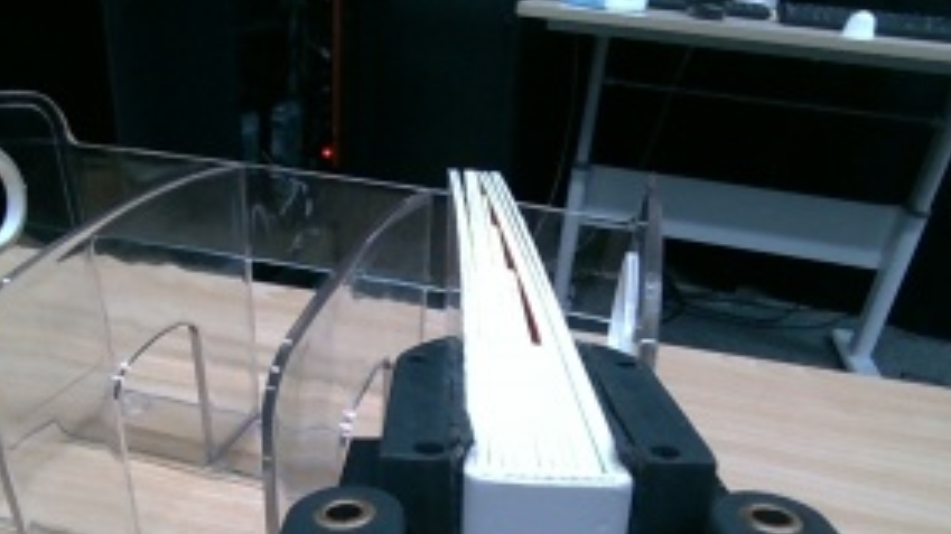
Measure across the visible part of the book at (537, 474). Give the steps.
Physical size ≈ 1.7 cm
Edge pixels: (465, 475), (629, 474)
Apparent size = sqrt((629 - 465)^2 + (475 - 474)^2) = 164 px
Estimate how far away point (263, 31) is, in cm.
167.7
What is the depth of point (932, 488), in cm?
34.0
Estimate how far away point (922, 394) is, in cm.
41.3
